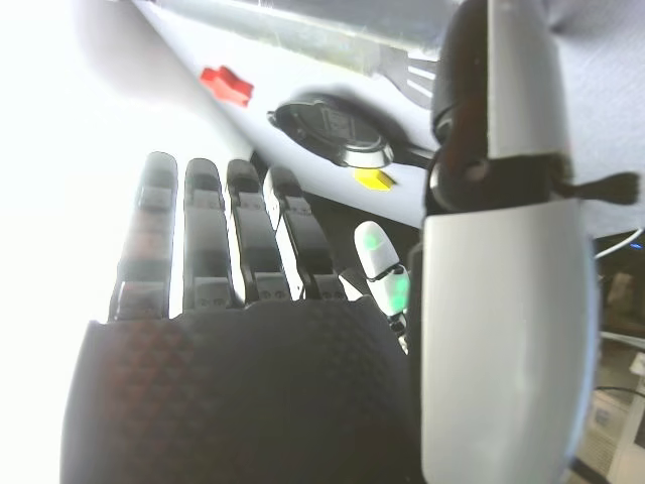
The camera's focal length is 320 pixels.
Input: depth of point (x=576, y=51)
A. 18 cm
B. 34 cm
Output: A
